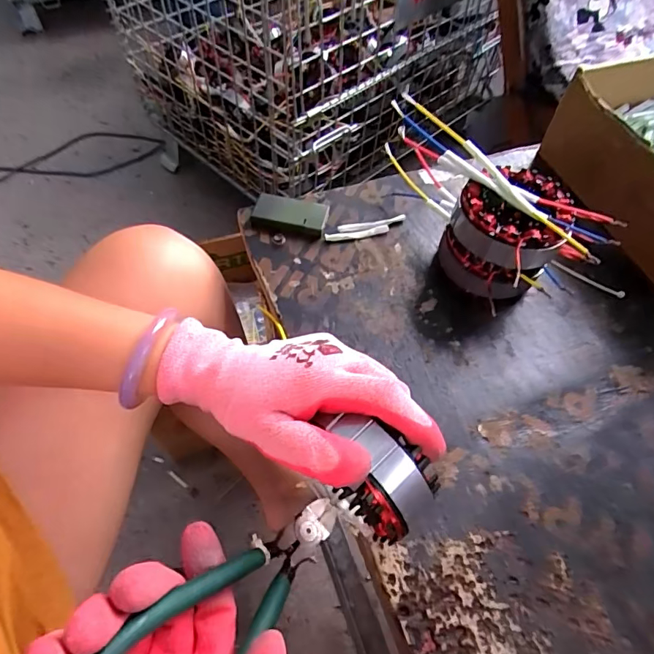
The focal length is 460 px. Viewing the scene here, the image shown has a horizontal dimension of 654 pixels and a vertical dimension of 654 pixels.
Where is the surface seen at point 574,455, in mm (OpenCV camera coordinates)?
(178, 92, 327)

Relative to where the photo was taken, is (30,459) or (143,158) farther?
(143,158)

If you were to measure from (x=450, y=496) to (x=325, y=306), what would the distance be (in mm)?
174

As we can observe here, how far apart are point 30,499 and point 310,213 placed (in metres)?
0.330

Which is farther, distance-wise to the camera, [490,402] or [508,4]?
[508,4]

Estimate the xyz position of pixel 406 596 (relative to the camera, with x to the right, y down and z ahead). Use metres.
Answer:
(0.048, 0.162, 0.273)

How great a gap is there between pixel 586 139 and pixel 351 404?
0.377 metres

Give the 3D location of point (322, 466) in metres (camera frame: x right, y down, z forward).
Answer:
(-0.002, 0.066, 0.216)

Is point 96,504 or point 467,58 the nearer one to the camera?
point 96,504

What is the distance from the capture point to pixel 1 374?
292 mm

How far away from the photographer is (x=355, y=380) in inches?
9.30

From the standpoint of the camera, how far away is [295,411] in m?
0.243

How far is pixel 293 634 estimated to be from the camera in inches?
28.35

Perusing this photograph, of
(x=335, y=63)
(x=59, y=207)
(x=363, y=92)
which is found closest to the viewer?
(x=363, y=92)

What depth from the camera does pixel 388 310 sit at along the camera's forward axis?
385mm

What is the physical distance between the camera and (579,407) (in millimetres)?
346

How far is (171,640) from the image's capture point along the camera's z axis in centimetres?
21.7

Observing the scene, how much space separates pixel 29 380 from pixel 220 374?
0.437 feet

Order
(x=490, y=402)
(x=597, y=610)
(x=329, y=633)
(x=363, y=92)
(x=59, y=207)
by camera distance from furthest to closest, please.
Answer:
(x=59, y=207) → (x=363, y=92) → (x=329, y=633) → (x=490, y=402) → (x=597, y=610)

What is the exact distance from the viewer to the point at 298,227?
42.2cm

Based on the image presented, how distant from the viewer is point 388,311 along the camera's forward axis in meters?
0.384

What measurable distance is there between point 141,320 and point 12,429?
0.520 ft

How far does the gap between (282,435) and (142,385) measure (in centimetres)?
10.9
